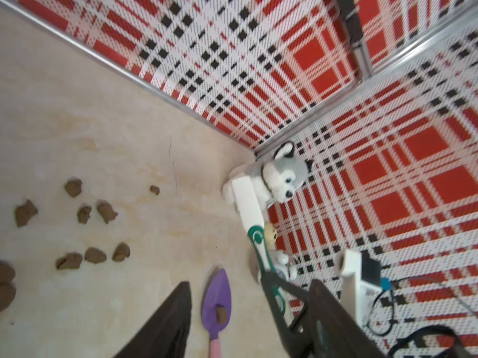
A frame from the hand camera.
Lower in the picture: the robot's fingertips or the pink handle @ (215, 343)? The pink handle @ (215, 343)
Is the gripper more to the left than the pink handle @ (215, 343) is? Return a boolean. False
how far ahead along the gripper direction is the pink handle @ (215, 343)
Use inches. 5.1 in
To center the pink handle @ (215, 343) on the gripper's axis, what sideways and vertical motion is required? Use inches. Left: 2.3 in; down: 12.5 in
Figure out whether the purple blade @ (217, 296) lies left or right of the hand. Left
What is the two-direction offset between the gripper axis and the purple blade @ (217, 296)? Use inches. Left: 2.5 in; down: 11.4 in
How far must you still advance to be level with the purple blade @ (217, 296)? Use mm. 193 mm
